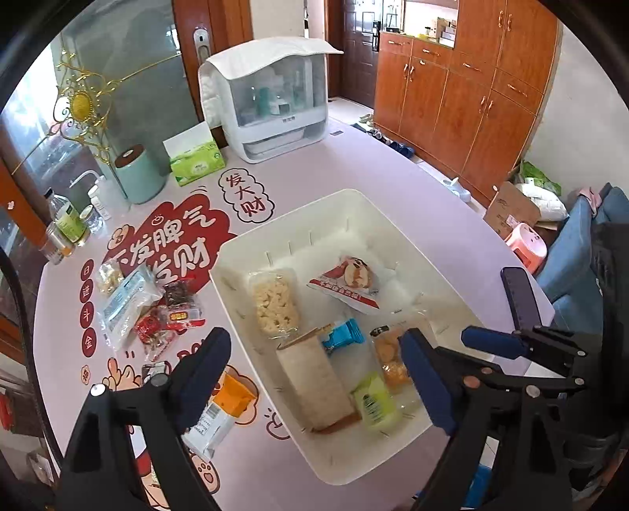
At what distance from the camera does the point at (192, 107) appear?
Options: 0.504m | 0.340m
0.504m
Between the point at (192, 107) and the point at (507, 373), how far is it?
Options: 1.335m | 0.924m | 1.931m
0.924m
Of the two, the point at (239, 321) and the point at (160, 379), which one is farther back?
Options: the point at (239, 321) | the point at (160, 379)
the point at (239, 321)
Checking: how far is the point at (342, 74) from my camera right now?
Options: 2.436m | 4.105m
2.436m
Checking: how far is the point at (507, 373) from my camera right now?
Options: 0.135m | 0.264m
0.264m
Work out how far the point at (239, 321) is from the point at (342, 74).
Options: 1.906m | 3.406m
3.406m
